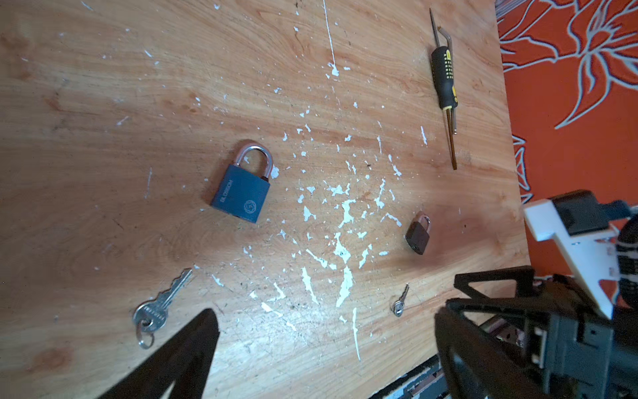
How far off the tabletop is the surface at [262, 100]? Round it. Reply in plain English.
It's 0 cm up.

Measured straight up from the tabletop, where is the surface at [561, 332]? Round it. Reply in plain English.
Its height is 15 cm.

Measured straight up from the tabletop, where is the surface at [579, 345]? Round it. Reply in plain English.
It's 15 cm up.

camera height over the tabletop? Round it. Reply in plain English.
The camera is at 20 cm.

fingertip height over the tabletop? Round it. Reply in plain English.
The tips are 12 cm up.

